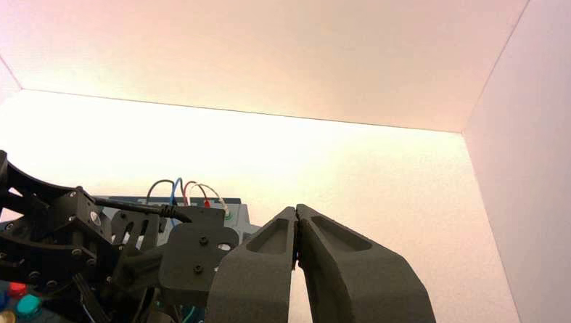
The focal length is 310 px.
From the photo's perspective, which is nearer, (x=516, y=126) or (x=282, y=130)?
(x=516, y=126)

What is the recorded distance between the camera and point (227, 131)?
0.696 meters

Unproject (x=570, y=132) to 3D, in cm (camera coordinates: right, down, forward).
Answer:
(35.3, -3.6, 38.7)

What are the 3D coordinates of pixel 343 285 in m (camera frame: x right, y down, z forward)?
(0.014, 0.030, 0.074)

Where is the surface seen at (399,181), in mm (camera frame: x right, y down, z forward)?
(216, 37, 591)

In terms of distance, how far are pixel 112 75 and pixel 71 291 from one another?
680 mm

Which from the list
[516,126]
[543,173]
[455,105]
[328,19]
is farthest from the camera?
[455,105]

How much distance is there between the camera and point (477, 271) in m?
0.466

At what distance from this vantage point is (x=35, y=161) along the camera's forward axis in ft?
2.086

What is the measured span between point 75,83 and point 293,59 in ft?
1.883

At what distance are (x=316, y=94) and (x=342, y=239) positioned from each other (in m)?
0.609

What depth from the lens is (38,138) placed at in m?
0.687

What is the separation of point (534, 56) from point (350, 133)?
332 millimetres

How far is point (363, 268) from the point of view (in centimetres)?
7.9

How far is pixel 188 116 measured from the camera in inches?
29.02

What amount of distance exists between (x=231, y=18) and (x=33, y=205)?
0.506 meters

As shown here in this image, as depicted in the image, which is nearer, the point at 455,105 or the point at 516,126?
the point at 516,126

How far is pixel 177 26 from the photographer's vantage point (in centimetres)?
62.5

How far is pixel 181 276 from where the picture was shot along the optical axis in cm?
18.5

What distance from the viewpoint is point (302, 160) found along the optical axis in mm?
631

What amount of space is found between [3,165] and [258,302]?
20.2 cm

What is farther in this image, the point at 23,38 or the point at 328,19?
the point at 23,38

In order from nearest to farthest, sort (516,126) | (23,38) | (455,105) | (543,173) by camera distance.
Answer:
(543,173)
(516,126)
(455,105)
(23,38)
